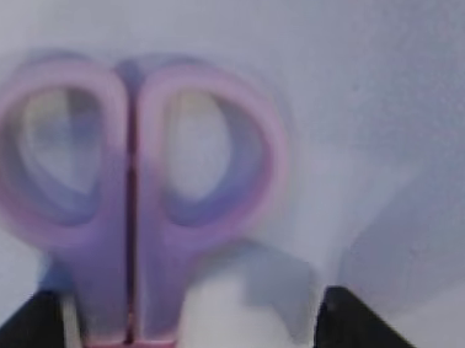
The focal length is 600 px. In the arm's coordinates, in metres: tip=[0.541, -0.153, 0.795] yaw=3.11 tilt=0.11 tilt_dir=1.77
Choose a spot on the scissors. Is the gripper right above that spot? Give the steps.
Scissors: pixel (131, 191)
Going straight down, the gripper lands at: (187, 306)
Gap right in the picture ≈ -0.010 m
Gap up in the picture ≈ 0.028 m
Picture right, in the arm's axes = (cos(yaw), sin(yaw)) = (cos(3.11), sin(3.11)) = (-1.000, 0.032)
Picture up, in the arm's axes = (-sin(yaw), cos(yaw)) = (-0.032, -1.000)
Move = gap right * picture right + gap up * picture up = -0.010 * (-1.000, 0.032) + 0.028 * (-0.032, -1.000) = (0.009, -0.028) m
New position = tip + move = (0.541, -0.153) + (0.009, -0.028) = (0.550, -0.181) m
Distance to move = sqrt(0.009^2 + (-0.028)^2) = 0.029 m
Lined up (within 0.02 m)? 0.029 >= 0.02, so no
